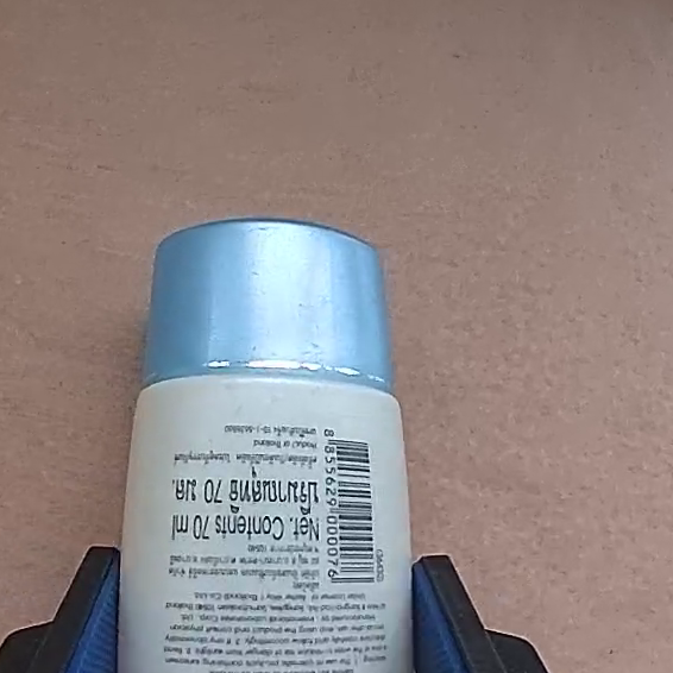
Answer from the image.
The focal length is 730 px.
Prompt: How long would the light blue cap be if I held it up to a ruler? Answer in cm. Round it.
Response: 4

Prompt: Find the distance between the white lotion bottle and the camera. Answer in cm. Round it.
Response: 10

